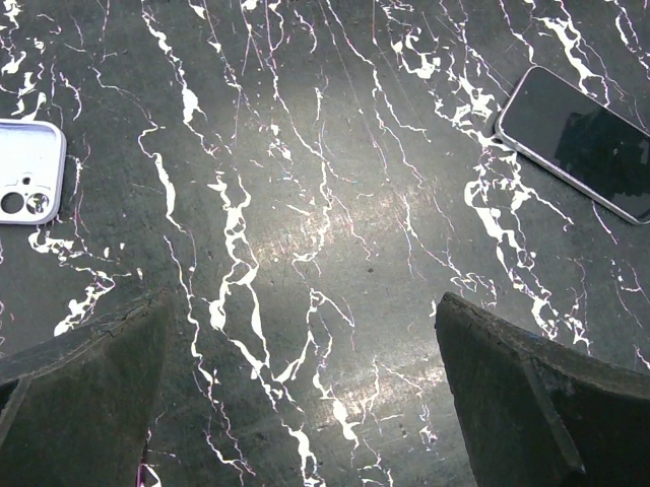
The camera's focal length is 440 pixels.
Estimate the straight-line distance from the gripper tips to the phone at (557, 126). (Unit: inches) 11.9
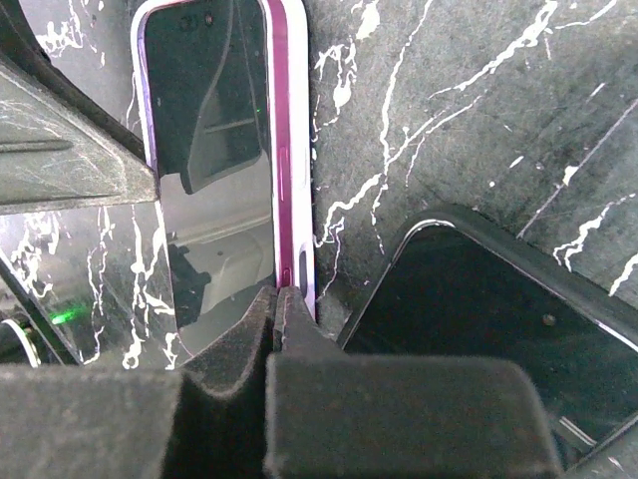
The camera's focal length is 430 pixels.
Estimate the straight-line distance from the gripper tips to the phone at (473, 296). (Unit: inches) 2.5
